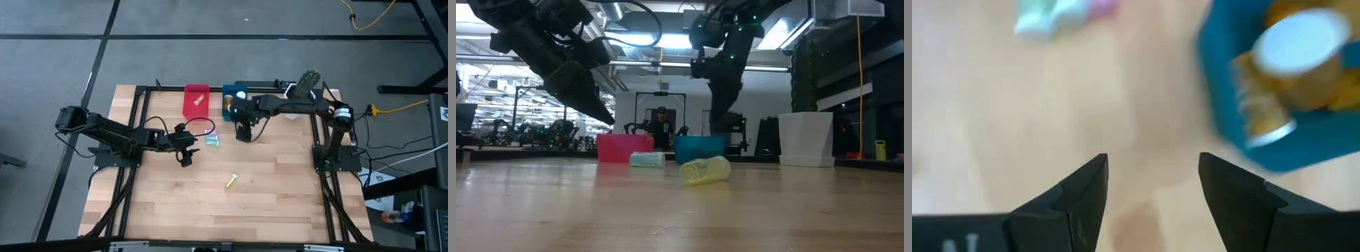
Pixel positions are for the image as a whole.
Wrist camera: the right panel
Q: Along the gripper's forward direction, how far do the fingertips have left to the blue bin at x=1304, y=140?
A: 6.0 cm.
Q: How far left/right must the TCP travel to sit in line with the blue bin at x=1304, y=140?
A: 11.7 cm to the right.
